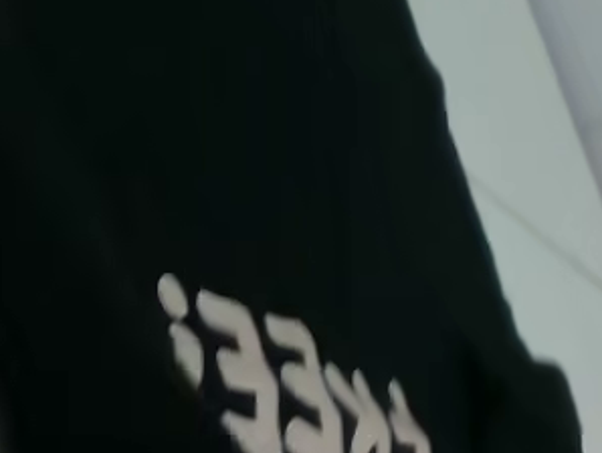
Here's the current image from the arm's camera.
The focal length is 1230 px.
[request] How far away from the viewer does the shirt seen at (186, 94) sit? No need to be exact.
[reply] approximately 17 inches
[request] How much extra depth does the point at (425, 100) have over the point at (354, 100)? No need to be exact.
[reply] approximately 4 inches
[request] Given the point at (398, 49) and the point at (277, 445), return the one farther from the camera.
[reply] the point at (398, 49)
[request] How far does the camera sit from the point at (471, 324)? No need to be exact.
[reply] approximately 24 inches
